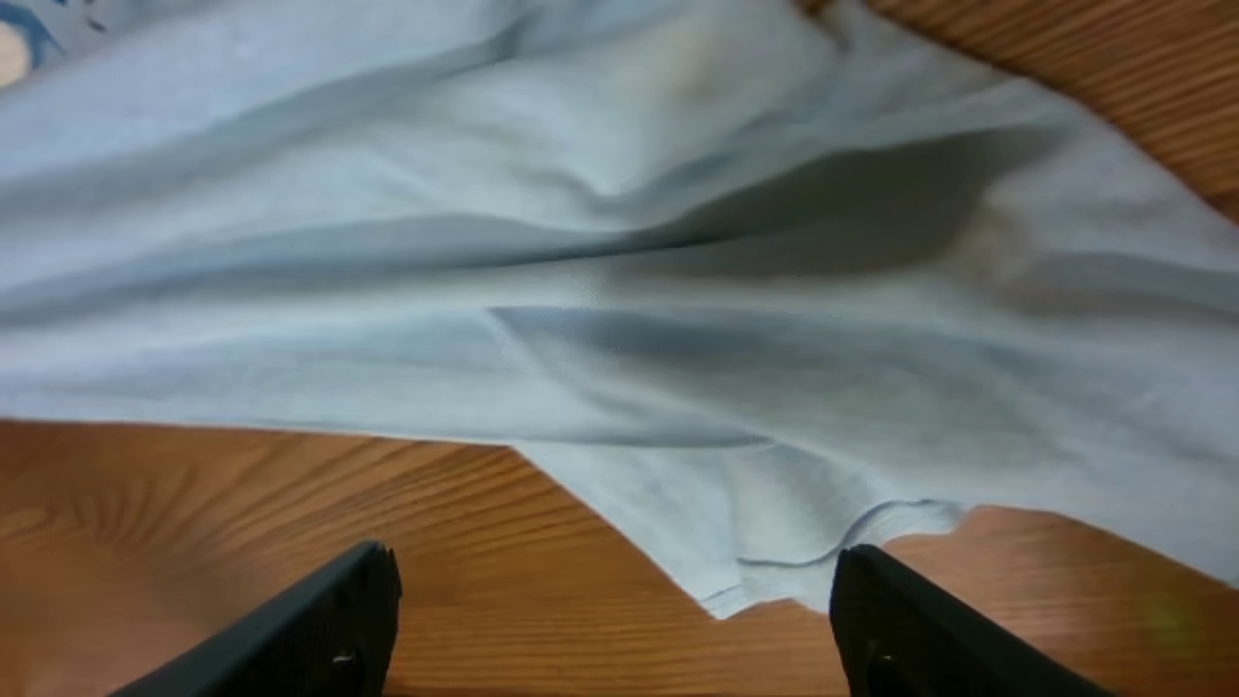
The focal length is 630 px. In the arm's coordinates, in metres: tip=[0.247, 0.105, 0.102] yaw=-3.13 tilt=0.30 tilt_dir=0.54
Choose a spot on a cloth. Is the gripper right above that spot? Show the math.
Cloth: at (703, 244)
Spot straight below the gripper: (723, 243)
Error right in the image ≈ -0.006 m
Error up in the image ≈ -0.001 m
Image right, in the arm's axes = (cos(yaw), sin(yaw)) = (cos(-3.13), sin(-3.13)) = (-1.000, -0.012)
Image up, in the arm's axes = (-sin(yaw), cos(yaw)) = (0.012, -1.000)
Move = error right * image right + error up * image up = -0.006 * (-1.000, -0.012) + (-0.001) * (0.012, -1.000) = (0.006, 0.001) m
Goal = tip + move = (0.247, 0.105) + (0.006, 0.001) = (0.253, 0.106) m
Distance to move = sqrt(0.006^2 + 0.001^2) = 0.006 m
Lined up (within 0.02 m)? 0.006 < 0.02, so yes
